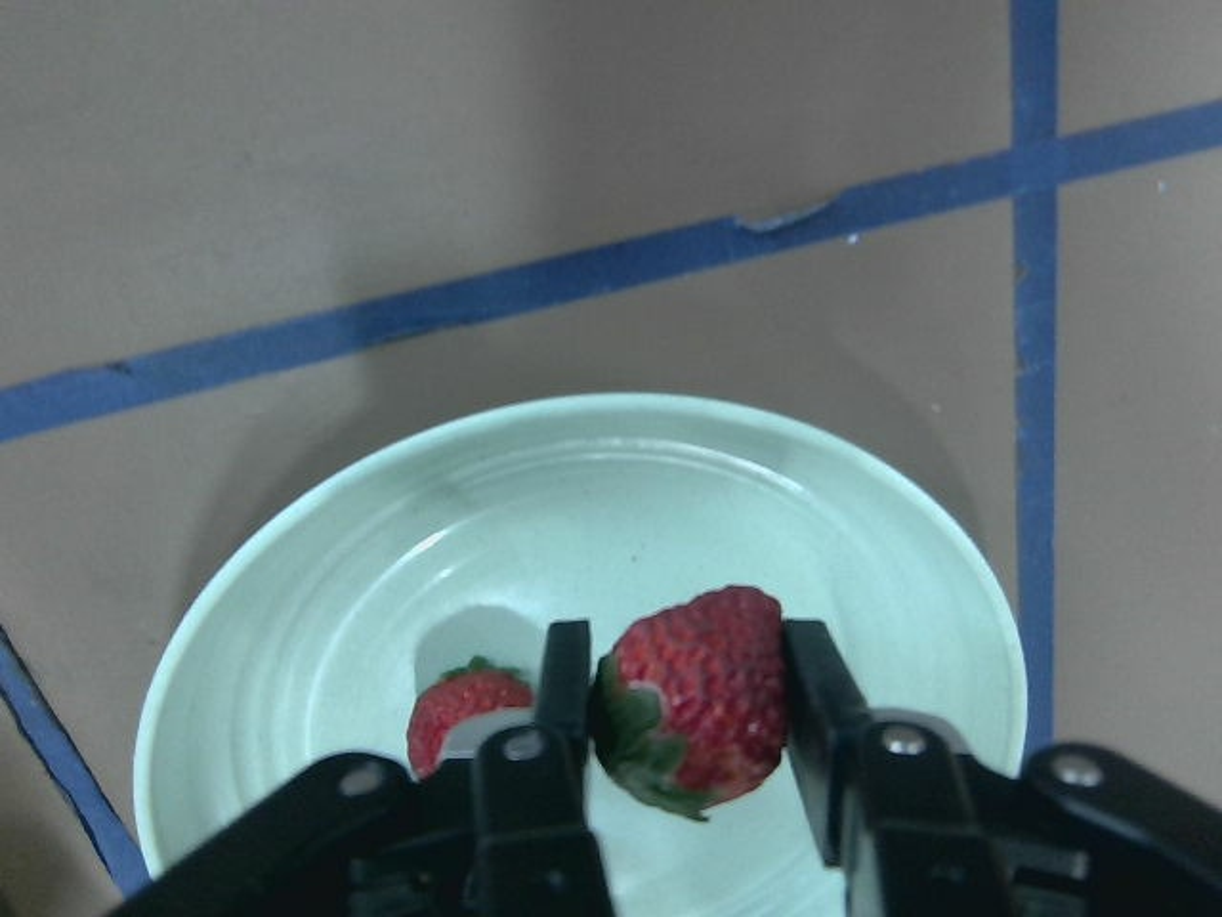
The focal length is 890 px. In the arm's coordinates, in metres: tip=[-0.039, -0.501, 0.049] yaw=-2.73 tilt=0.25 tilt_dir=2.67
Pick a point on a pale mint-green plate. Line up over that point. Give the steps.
Pale mint-green plate: at (600, 507)
Spot straight below the gripper: (690, 672)
Gap right in the image: about -0.011 m
Gap up in the image: about 0.014 m
Image right, in the arm's axes = (cos(yaw), sin(yaw)) = (cos(-2.73), sin(-2.73)) = (-0.916, -0.400)
Image up, in the arm's axes = (-sin(yaw), cos(yaw)) = (0.400, -0.916)
Move = gap right * image right + gap up * image up = -0.011 * (-0.916, -0.400) + 0.014 * (0.400, -0.916) = (0.016, -0.008) m
Target = tip + move = (-0.039, -0.501) + (0.016, -0.008) = (-0.023, -0.509) m
Length of the move = sqrt(0.016^2 + (-0.008)^2) = 0.018 m
Already lined up (within 0.02 m)? 0.018 < 0.02, so yes
